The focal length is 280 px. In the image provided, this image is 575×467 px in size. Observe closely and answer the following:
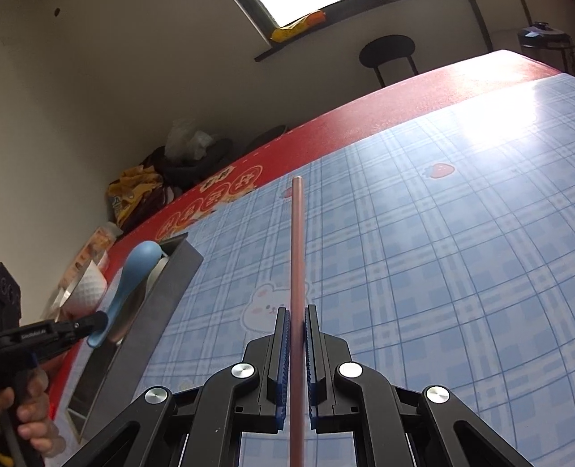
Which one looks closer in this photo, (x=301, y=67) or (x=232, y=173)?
(x=232, y=173)

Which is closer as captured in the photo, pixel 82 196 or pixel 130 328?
pixel 130 328

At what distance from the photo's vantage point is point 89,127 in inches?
39.76

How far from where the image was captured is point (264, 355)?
0.085 metres

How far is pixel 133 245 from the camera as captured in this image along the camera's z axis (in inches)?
25.16

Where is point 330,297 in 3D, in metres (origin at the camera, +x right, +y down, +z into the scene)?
(0.030, 0.045, 0.190)

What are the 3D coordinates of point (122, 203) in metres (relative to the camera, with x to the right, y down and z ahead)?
(-0.651, -0.127, 0.953)

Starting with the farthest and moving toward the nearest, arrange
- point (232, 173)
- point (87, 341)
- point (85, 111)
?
point (85, 111), point (232, 173), point (87, 341)

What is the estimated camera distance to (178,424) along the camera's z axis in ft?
0.196

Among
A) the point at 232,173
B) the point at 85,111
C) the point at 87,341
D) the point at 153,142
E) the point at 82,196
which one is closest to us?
the point at 87,341

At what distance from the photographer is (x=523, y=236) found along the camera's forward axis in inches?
5.06

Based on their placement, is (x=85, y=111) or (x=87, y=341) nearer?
(x=87, y=341)

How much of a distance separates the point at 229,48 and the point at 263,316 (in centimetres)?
121.7

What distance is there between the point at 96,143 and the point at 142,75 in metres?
0.399

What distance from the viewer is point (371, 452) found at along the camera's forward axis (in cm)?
4.3

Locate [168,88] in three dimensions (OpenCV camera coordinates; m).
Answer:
(-0.579, -0.711, 1.130)

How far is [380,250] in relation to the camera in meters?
0.194

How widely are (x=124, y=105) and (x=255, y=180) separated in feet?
4.095

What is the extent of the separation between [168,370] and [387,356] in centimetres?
20.4

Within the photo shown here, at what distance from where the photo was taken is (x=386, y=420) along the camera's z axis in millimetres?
52

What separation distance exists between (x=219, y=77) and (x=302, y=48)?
39.1cm

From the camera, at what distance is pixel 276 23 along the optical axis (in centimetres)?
102.5

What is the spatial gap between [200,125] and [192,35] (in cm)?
46.5
